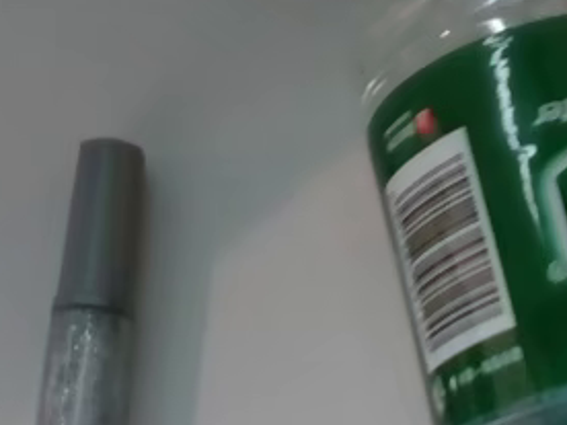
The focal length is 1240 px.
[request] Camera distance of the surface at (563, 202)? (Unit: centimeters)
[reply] About 17.1 cm.
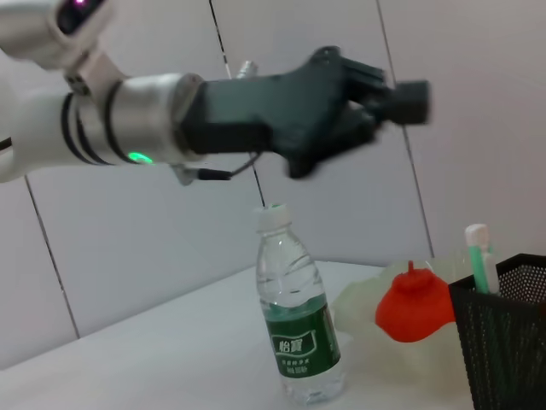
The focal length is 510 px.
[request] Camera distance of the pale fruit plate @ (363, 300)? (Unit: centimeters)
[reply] About 56.1 cm.
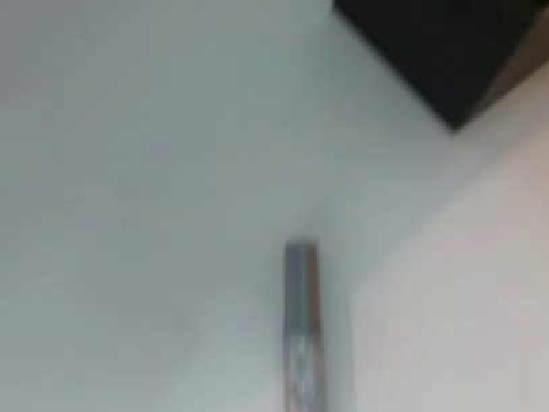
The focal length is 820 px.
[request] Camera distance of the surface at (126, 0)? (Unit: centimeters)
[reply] About 32.9 cm.
